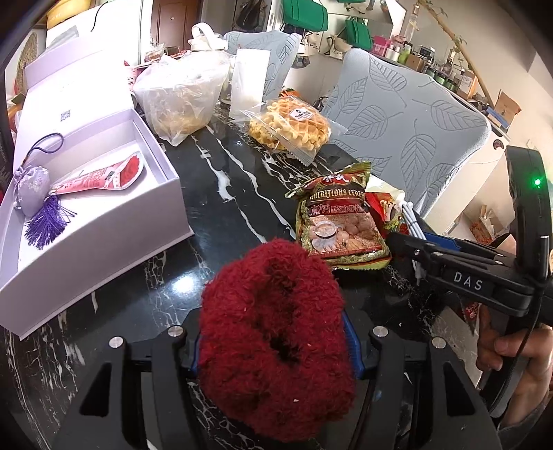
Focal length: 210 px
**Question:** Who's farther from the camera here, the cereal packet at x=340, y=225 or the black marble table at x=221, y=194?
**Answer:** The black marble table

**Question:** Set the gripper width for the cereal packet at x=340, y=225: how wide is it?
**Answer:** ~63 mm

